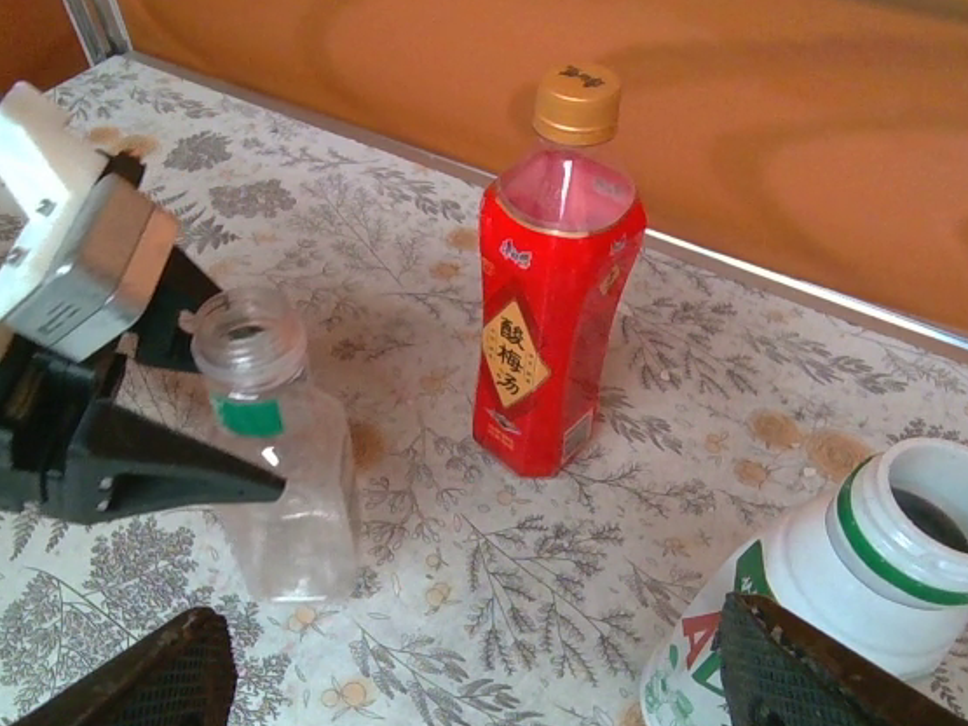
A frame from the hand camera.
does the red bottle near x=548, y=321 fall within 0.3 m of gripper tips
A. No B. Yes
B. Yes
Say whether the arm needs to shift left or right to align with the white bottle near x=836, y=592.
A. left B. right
B. right
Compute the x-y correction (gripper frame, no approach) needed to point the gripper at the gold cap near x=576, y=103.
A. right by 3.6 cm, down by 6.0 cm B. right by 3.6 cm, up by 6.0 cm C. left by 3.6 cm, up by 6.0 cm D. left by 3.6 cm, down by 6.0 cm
B. right by 3.6 cm, up by 6.0 cm
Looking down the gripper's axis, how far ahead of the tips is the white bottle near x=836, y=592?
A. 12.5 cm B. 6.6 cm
B. 6.6 cm
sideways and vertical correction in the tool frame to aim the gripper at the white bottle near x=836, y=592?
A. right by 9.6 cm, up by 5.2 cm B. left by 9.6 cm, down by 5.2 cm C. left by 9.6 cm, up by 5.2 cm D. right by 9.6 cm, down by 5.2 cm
D. right by 9.6 cm, down by 5.2 cm
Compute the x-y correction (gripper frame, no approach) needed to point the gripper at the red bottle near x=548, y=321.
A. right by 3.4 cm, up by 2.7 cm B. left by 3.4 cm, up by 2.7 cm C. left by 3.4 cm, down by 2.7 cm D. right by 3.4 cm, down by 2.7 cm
D. right by 3.4 cm, down by 2.7 cm
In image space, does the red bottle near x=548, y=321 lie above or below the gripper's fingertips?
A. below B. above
B. above
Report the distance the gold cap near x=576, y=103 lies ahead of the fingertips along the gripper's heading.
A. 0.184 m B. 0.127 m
A. 0.184 m
